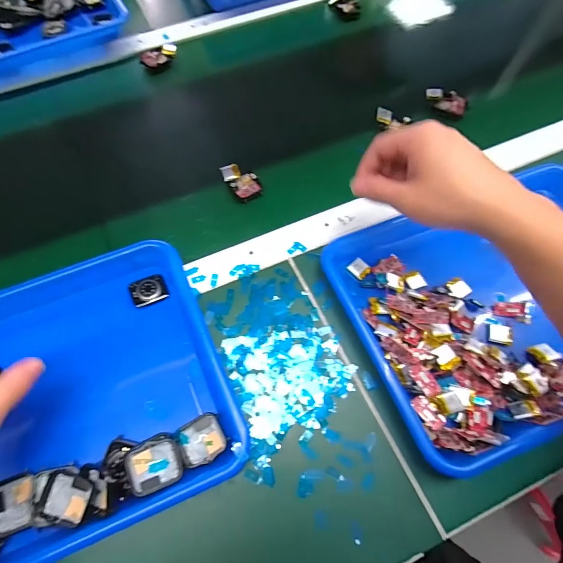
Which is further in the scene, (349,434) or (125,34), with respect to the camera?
(125,34)

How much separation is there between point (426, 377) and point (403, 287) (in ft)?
0.322

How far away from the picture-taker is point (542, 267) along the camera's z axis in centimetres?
26.6

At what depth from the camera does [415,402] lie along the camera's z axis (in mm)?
322

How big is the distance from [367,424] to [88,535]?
0.256m

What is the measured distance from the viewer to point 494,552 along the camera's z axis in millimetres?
413

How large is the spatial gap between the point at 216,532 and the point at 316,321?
0.217 metres

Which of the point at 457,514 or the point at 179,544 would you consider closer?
the point at 179,544

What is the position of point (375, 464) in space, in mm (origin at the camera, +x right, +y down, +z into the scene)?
(85, 168, 302)

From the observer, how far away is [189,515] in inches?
10.74

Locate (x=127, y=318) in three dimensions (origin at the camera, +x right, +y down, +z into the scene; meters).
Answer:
(-0.187, 0.046, 0.390)

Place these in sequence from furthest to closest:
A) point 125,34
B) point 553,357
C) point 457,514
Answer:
point 125,34 → point 553,357 → point 457,514

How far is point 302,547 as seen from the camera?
0.271 m

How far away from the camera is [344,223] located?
42.1cm

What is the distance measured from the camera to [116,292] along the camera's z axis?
371 millimetres

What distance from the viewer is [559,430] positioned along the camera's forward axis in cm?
30.3

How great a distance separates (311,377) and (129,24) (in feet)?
2.020

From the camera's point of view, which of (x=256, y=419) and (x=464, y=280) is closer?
(x=256, y=419)

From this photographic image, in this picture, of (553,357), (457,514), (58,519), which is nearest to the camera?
(58,519)

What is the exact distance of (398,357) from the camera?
0.324 meters

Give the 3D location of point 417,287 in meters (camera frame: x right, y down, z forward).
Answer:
(0.145, 0.009, 0.380)

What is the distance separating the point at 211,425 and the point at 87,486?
0.115 m

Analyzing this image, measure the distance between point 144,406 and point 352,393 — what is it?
10.50 inches
